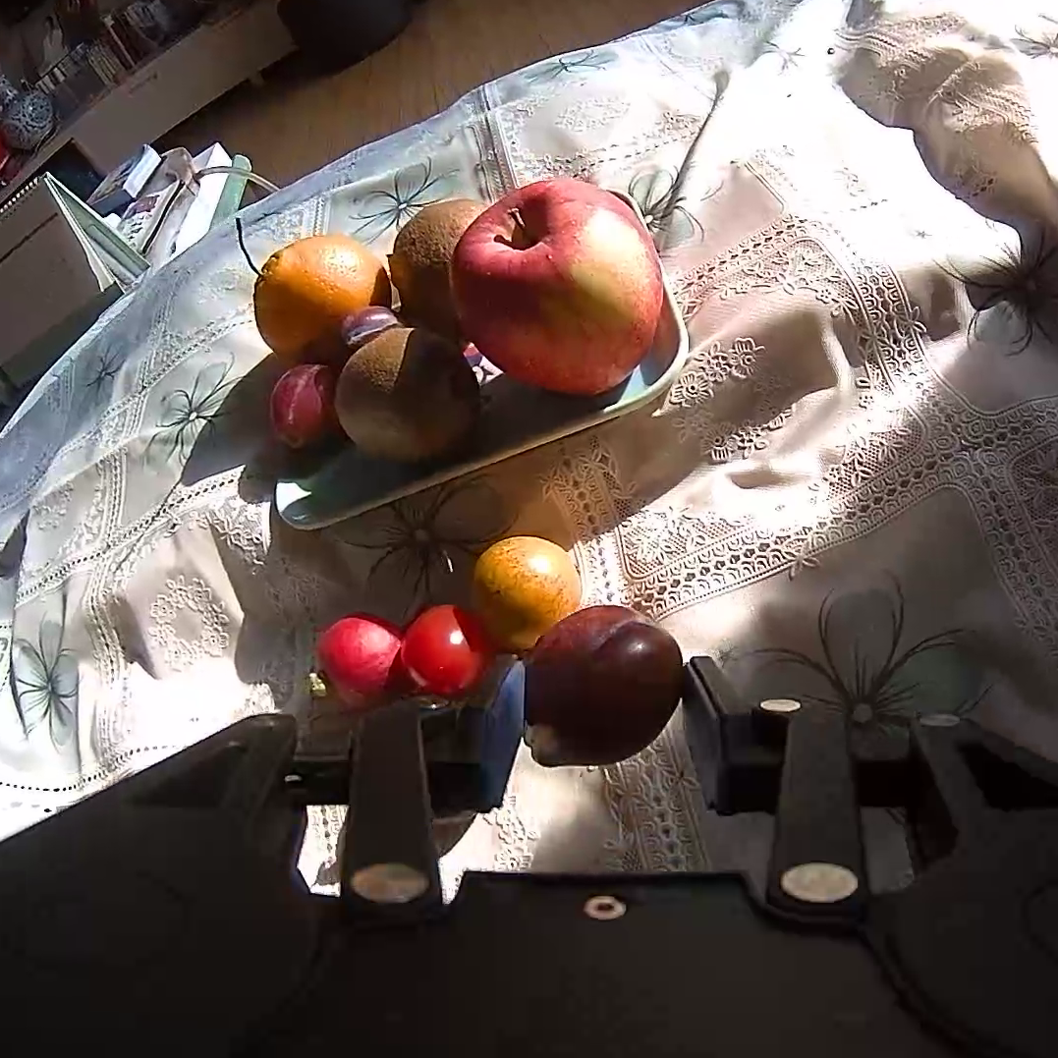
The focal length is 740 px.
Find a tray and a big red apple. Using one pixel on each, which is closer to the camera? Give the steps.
Tray: pixel (517, 419), depth ≈ 27.8 cm
Big red apple: pixel (554, 277), depth ≈ 22.9 cm
Compare the depths: 22.9 < 27.8
Answer: big red apple
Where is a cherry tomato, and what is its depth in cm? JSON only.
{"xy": [445, 649], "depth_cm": 24.2}
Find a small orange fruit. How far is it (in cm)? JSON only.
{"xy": [314, 282], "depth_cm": 30.5}
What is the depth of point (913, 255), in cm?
25.5
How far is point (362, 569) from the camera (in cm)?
29.4
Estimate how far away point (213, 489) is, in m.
0.319
